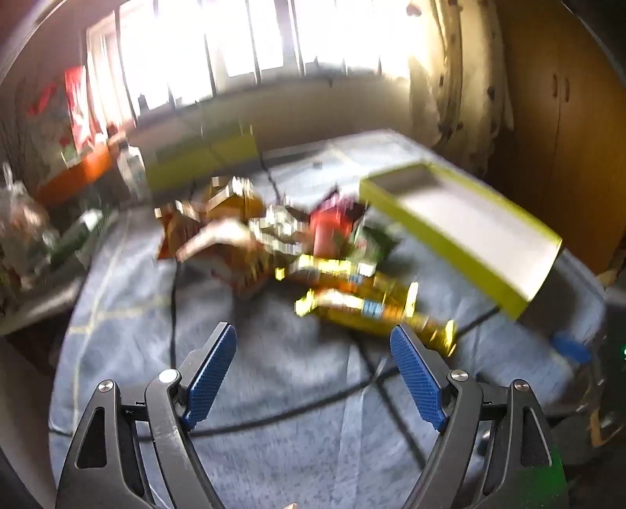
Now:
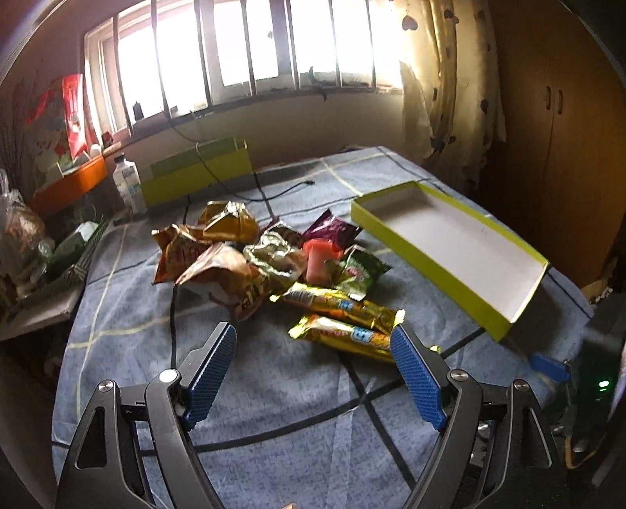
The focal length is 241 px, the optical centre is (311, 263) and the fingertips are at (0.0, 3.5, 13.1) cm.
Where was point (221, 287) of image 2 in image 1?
[224, 262]
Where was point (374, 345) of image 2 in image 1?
[385, 322]
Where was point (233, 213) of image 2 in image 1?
[238, 193]
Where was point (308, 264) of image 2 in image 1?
[316, 239]
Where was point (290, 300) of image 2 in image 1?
[296, 278]
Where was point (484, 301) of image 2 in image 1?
[499, 279]
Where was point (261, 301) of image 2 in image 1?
[266, 278]
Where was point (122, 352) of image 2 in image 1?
[121, 333]
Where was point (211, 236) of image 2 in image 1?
[215, 214]
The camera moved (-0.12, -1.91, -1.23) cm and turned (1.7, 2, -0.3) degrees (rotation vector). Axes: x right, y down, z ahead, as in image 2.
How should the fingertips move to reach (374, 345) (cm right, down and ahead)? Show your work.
Match in image 1: (385, 322)
Lens distortion: too large to triangulate
Depth by eye ≈ 18.9 cm
Right of the camera ≈ 5.3 cm
Down from the camera ≈ 6.8 cm
Offset = (right, down, depth) - fingertips = (5.3, 6.8, 18.9) - (0.0, 3.5, 13.1) = (5.3, 3.3, 5.8) cm
Between the fingers? no
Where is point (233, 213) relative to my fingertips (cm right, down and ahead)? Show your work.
Match in image 1: (238, 193)
Lens distortion: too large to triangulate
Depth by eye ≈ 30.0 cm
Right of the camera ≈ -10.2 cm
Down from the camera ≈ -6.5 cm
Offset = (right, down, depth) - fingertips = (-10.2, -6.5, 30.0) - (0.0, 3.5, 13.1) = (-10.2, -10.0, 16.9) cm
Between the fingers? no
